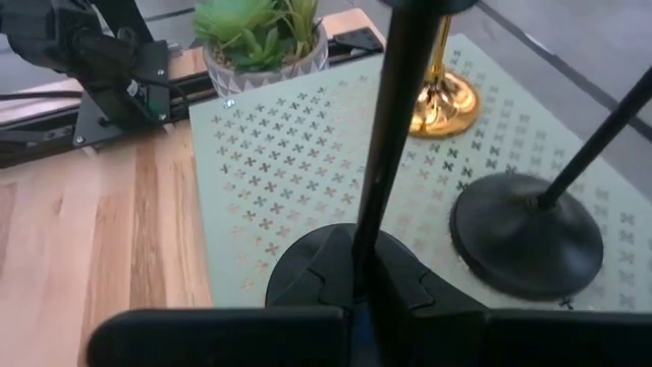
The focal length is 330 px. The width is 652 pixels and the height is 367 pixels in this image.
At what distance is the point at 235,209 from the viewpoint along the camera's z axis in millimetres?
189

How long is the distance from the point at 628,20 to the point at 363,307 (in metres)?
2.60

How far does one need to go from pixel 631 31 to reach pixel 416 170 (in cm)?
241.4

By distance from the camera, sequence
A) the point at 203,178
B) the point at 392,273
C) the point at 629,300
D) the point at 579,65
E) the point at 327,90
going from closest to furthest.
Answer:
1. the point at 392,273
2. the point at 629,300
3. the point at 203,178
4. the point at 327,90
5. the point at 579,65

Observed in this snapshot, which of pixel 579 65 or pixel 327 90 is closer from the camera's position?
pixel 327 90

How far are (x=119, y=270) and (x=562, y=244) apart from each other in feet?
1.23

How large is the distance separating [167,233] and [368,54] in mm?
365

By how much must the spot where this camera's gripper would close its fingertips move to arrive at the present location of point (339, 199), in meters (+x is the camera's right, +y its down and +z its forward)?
(-0.003, -0.010, 0.078)

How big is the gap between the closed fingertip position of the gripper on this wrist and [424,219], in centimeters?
7.8

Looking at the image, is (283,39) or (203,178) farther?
(283,39)

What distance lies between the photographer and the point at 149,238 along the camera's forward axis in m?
0.36

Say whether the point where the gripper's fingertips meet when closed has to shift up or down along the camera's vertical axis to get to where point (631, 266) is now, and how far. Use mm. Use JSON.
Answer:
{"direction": "down", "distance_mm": 19}

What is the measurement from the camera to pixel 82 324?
309 mm

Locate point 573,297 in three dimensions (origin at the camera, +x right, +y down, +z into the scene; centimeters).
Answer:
(11.0, 5.0, 14.6)

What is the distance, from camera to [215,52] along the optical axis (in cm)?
32.8

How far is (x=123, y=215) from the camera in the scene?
377mm

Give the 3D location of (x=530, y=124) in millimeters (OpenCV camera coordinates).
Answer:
(127, -37, 206)

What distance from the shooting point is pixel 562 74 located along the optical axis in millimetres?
1637

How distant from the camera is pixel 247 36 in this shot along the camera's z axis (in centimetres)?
30.5

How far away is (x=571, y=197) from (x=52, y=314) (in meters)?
0.43

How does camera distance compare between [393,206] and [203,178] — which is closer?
[393,206]

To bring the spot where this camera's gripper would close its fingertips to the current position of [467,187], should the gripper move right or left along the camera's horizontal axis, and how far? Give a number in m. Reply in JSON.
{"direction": "right", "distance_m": 0.064}

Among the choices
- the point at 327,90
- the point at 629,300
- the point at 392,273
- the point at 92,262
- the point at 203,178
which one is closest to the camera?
the point at 392,273

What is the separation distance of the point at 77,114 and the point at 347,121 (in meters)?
0.44

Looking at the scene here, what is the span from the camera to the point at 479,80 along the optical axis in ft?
0.77

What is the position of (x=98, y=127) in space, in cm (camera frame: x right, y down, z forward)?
(-30.0, -7.5, 43.2)

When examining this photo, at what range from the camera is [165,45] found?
54.2cm
